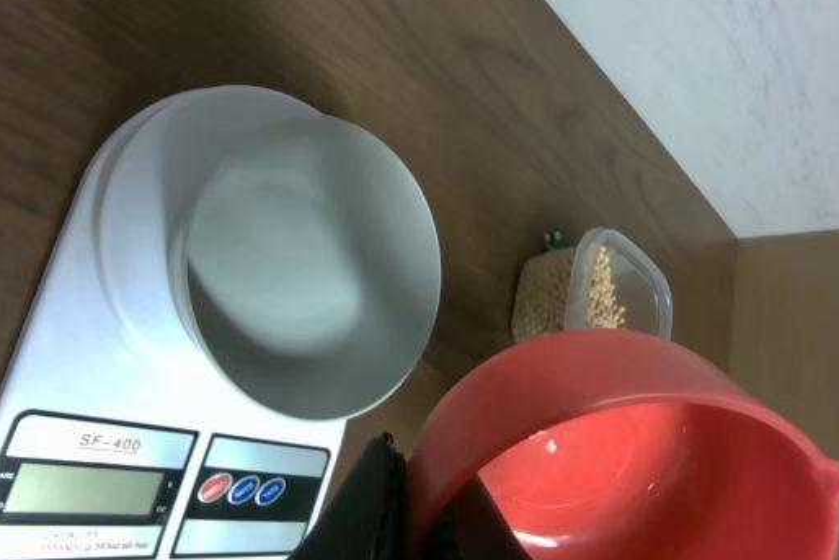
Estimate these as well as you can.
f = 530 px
[INFO] closest between the red cup and the display: The red cup.
[INFO] the display width across: 0.018 meters.
